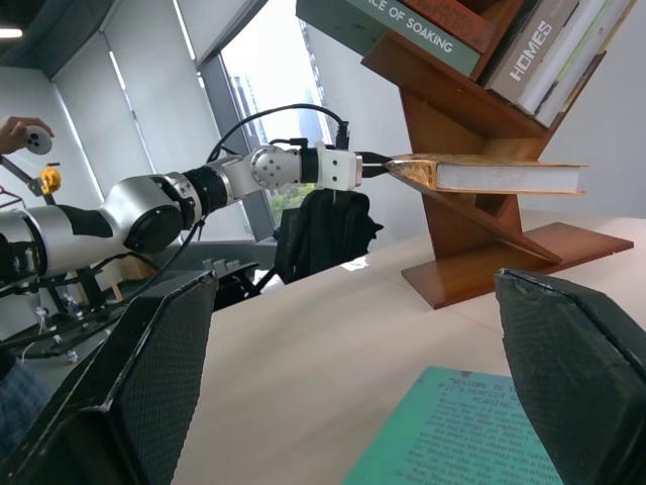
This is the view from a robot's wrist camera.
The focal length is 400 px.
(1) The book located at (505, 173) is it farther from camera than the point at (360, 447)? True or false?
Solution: True.
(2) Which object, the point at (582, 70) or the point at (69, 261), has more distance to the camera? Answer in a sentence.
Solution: Checking the point at (582, 70) against the point at (69, 261), the farther from the camera turns out to be the point at (582, 70).
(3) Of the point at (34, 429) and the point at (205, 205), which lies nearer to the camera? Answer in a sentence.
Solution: Between the point at (34, 429) and the point at (205, 205), the lens is nearest to the point at (34, 429).
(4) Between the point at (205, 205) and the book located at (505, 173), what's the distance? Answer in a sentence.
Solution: The distance from the point at (205, 205) to the book located at (505, 173) is 0.323 m.
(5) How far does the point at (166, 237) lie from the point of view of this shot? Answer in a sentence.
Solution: In camera coordinates, the point at (166, 237) has a depth of 0.422 m.
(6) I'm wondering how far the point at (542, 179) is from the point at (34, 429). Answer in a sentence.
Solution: Between the point at (34, 429) and the point at (542, 179), the distance is 0.427 m.
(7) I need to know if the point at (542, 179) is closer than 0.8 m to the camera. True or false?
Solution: True.
